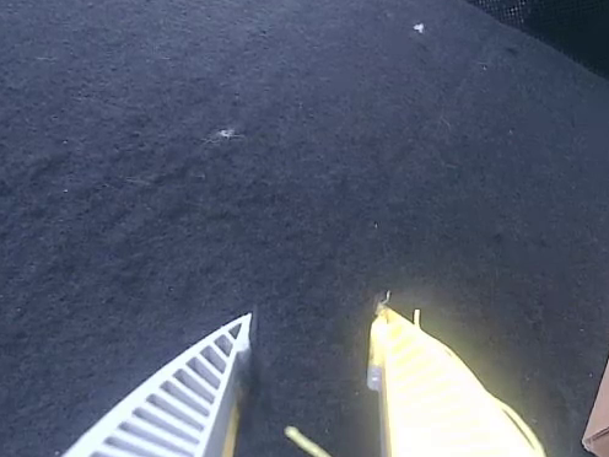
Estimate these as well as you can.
**Question:** Which would the camera see as farther away: the point at (516, 11) or the point at (594, 382)?
**Answer:** I think the point at (516, 11).

**Question:** Where along the depth axis is the point at (480, 322), counting from the camera? In cm, please. Roughly is fine.
**Answer:** Maybe 24 centimeters.

**Question:** Which has more distance from the camera: the point at (555, 434) or the point at (543, 154)?
**Answer:** The point at (543, 154) is deeper.

**Question:** How far does the point at (283, 17) lie from the point of view of this shot? In cm, please. Roughly is fine.
**Answer:** About 34 centimeters from the camera.

